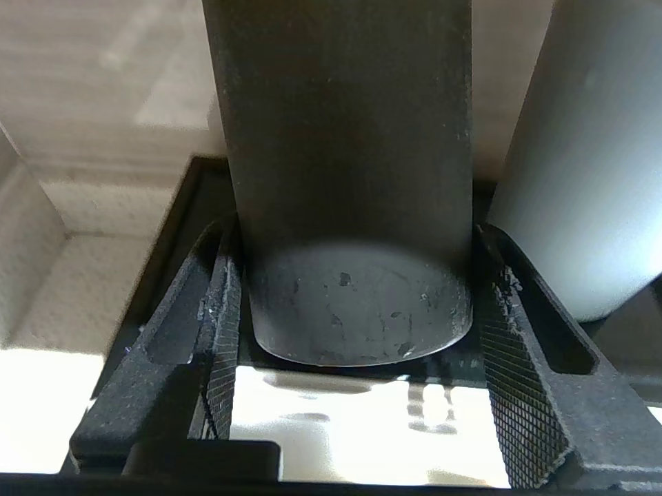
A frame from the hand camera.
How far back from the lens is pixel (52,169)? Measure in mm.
240 millimetres

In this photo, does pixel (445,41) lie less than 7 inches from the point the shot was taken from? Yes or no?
Yes

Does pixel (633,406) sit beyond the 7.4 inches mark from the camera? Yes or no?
No

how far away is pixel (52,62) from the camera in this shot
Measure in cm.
19.9 centimetres

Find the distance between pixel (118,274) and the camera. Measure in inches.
9.9 inches

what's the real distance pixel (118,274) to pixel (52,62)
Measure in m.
0.113 metres

